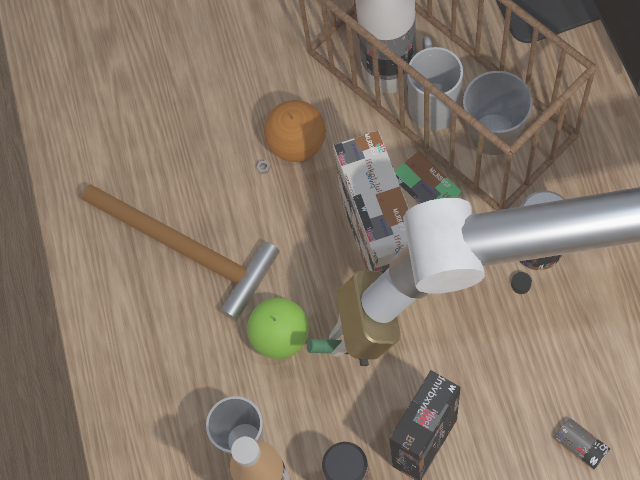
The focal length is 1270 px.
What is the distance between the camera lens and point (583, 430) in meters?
1.572

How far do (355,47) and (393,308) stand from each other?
0.533 metres

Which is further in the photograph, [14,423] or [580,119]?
[14,423]

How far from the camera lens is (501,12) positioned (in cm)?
181.4

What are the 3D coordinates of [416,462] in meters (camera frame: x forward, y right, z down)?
(1.474, 0.112, 0.258)

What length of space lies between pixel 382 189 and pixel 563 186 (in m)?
0.317

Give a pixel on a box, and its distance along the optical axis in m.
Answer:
[371, 199], 1.524 m

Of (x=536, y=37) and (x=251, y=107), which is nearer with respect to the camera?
(x=536, y=37)

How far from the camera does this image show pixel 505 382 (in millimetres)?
1629

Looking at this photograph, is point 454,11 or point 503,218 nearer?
point 503,218

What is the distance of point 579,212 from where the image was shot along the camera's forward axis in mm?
1295

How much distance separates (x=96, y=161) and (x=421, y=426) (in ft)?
2.086

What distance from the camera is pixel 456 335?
165.6cm

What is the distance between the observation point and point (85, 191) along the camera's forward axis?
174.1cm

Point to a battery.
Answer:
(582, 443)

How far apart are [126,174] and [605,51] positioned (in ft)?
2.269

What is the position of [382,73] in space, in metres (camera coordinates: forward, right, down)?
(1.733, 0.085, -0.227)

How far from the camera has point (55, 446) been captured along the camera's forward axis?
2.475 m

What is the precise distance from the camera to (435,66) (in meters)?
1.735
